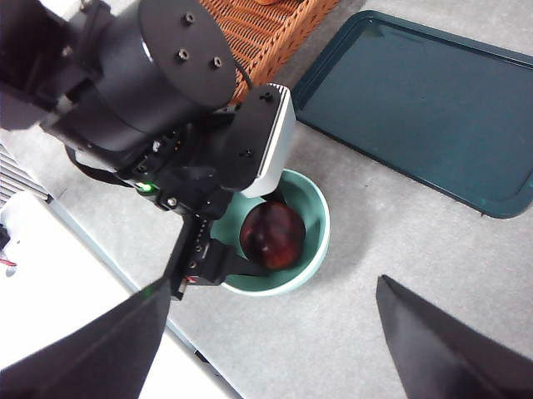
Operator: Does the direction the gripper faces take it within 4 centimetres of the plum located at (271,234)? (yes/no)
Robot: No
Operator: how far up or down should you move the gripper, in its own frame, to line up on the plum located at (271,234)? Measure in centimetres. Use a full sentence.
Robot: The up/down offset of the plum located at (271,234) from the tool axis, in the gripper's own frame, is 6.9 centimetres down.
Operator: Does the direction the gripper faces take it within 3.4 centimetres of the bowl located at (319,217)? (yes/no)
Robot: No
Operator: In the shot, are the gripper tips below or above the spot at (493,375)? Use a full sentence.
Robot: In the shot, the gripper tips are above the spot at (493,375).
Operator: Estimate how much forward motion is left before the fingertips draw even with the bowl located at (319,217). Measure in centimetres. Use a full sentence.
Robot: Looking down the gripper's axis, the fingertips are behind the bowl located at (319,217) by 19.5 centimetres.
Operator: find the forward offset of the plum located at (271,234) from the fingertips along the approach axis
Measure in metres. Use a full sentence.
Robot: The remaining forward travel before the fingers are even with the plum located at (271,234) is 0.176 metres.
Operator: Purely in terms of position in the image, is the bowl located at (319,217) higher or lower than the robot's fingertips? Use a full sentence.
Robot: The bowl located at (319,217) is higher in the image.
